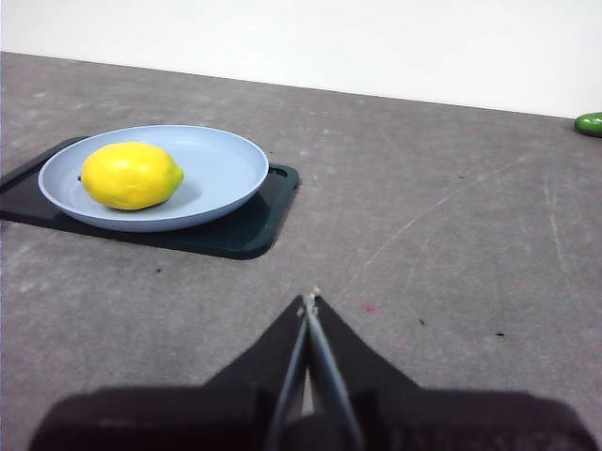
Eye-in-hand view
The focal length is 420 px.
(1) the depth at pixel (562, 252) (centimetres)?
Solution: Approx. 38.3 centimetres.
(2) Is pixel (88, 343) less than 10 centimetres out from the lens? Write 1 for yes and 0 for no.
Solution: 0
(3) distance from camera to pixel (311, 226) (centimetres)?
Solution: Approx. 39.1 centimetres.
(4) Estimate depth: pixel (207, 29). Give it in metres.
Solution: Approx. 0.743 metres.
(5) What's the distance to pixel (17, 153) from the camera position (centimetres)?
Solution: Approx. 47.2 centimetres.
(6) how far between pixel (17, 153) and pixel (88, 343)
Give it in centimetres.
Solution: Approx. 31.9 centimetres.
